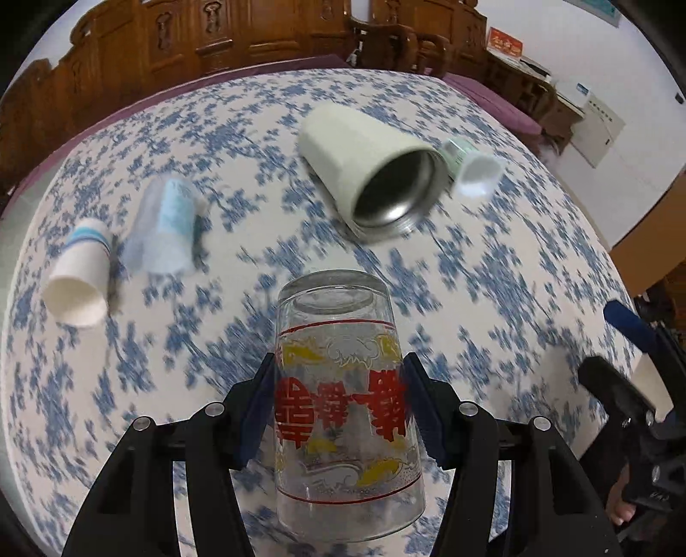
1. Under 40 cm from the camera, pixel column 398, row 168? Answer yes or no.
yes
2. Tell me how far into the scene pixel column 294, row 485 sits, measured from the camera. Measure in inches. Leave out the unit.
2.9
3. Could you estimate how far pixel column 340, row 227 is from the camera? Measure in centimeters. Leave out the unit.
22.6
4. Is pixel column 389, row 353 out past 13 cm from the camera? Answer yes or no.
no
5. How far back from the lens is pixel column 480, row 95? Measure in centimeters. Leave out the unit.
75.3
